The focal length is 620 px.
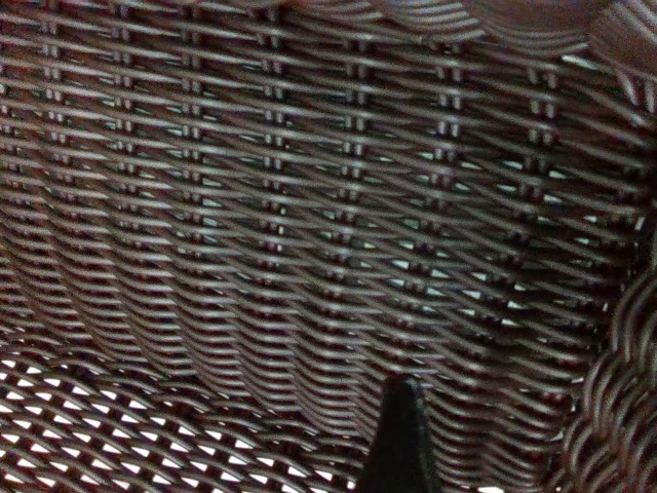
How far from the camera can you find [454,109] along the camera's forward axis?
16.3 cm

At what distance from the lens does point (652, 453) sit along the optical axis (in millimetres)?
124

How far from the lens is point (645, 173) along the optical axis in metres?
0.153

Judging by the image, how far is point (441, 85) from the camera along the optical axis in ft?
0.532

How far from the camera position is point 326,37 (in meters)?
0.167

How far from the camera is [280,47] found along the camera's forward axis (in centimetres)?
17.3

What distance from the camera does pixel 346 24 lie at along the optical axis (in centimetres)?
16.3

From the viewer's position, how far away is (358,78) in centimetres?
16.9
